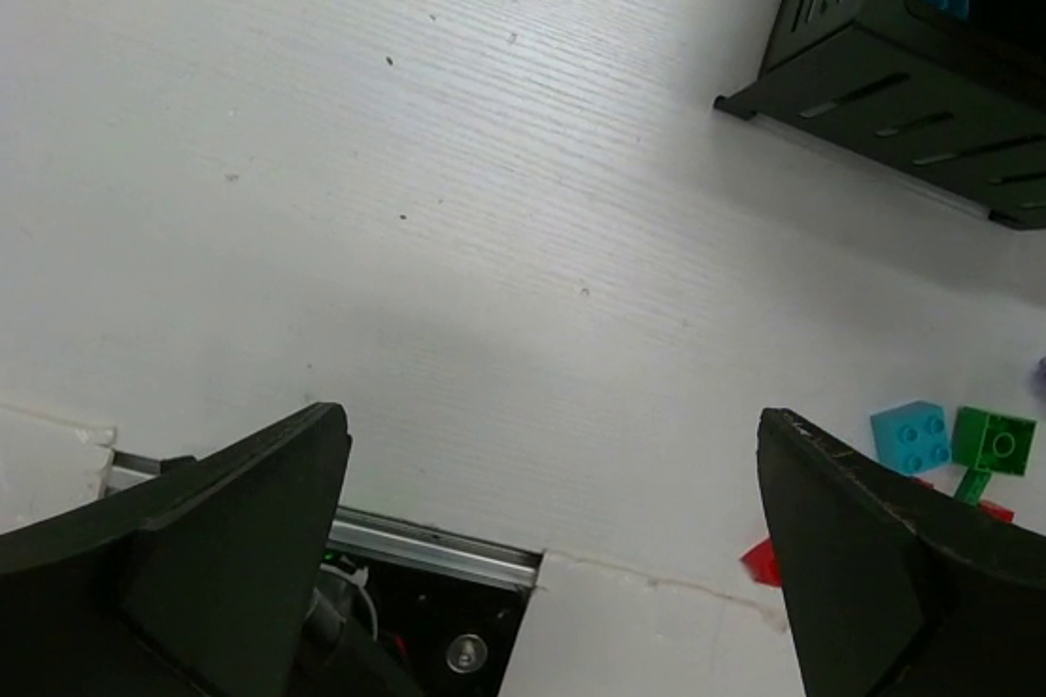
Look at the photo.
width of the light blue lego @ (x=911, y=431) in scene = 3.6cm
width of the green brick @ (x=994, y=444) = 4.1cm
